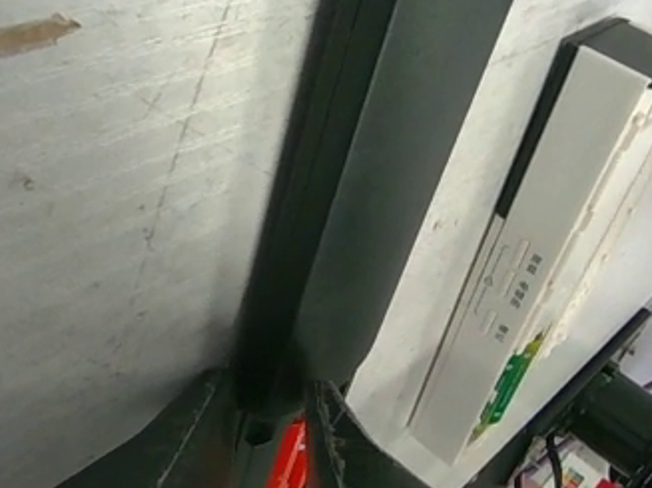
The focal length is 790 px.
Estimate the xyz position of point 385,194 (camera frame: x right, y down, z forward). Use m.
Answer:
(0.010, -0.008, 0.132)

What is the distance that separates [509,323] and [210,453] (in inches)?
5.31

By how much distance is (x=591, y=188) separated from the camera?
0.194 meters

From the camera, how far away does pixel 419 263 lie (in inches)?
7.72

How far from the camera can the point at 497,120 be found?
0.602ft

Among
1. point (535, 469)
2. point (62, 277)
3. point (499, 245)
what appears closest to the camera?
point (62, 277)

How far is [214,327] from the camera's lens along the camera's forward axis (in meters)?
0.137

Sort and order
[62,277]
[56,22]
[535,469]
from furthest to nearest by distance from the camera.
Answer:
[535,469], [62,277], [56,22]

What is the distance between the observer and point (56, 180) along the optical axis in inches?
3.58

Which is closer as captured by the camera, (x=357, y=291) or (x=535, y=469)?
(x=357, y=291)

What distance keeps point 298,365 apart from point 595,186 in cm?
9.2

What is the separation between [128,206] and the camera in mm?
103

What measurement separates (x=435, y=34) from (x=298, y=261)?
0.135 feet

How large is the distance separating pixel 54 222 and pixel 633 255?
1.338ft

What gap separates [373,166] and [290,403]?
0.053 meters

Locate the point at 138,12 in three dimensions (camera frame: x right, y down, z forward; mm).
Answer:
(-21, -25, 87)

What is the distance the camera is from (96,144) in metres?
0.093

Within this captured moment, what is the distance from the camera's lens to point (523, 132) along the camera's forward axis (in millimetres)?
200

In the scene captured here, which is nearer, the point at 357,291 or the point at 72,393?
the point at 72,393

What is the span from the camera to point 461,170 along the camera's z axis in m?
0.183

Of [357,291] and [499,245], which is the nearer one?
[357,291]

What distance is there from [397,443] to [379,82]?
19.5 centimetres

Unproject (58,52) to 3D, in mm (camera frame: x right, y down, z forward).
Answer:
(-28, -20, 82)
